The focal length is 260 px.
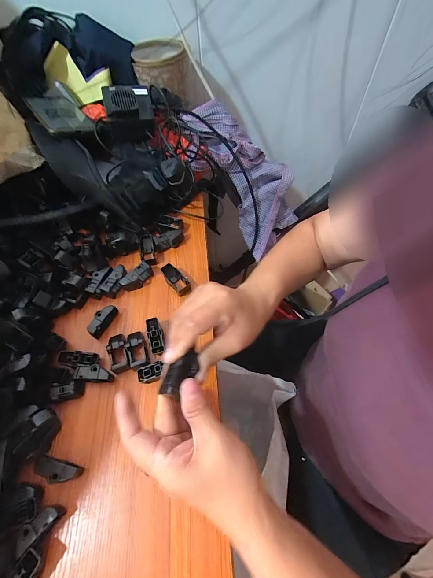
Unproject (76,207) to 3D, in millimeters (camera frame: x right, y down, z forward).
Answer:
(-234, -137, 438)

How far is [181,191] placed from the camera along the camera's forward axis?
0.472 metres

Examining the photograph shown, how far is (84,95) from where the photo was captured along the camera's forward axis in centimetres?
53.4

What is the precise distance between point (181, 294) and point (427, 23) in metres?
0.836

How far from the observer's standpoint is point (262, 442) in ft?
1.784

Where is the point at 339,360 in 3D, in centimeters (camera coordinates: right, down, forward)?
(12.2, 7.1, 25.9)

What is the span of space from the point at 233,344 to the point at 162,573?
8.36 inches

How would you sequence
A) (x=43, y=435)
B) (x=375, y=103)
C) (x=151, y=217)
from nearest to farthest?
(x=43, y=435) → (x=151, y=217) → (x=375, y=103)

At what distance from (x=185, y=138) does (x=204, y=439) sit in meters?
0.520

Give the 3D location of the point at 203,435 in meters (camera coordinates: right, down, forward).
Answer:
(-0.009, 0.107, 0.191)

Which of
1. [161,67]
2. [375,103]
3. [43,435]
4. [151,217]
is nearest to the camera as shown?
[43,435]

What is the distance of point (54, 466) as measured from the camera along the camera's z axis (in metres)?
0.258

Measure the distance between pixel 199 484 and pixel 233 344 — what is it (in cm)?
10.8

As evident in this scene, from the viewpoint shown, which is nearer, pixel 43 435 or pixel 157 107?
pixel 43 435

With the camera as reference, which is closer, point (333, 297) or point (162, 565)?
point (162, 565)

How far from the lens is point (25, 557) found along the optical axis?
0.224 metres

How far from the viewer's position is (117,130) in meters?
0.443

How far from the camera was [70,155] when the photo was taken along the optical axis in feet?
1.359

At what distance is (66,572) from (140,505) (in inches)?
2.89

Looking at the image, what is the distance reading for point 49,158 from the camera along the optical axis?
426 millimetres

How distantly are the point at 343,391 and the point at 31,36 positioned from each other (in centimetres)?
76.2

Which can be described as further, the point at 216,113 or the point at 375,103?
the point at 375,103

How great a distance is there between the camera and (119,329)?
1.160 ft
